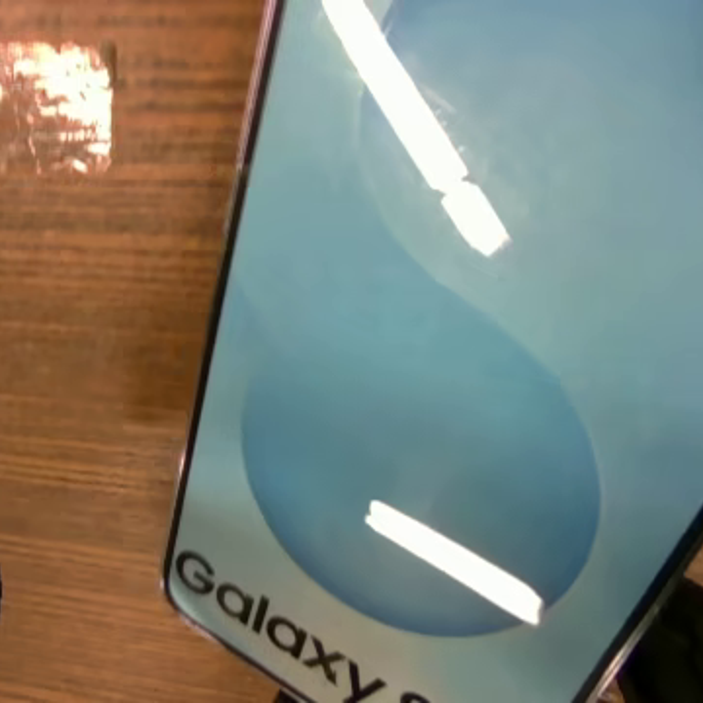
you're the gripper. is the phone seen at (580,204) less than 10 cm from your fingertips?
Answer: yes
